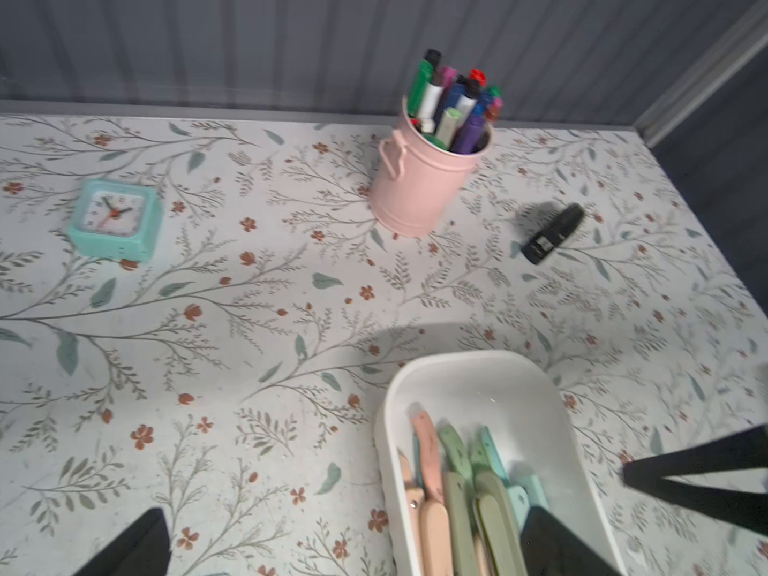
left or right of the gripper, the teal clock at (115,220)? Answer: Left.
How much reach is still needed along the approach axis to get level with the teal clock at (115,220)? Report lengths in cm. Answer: 26.0 cm.
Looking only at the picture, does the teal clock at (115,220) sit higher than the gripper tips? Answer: Yes.
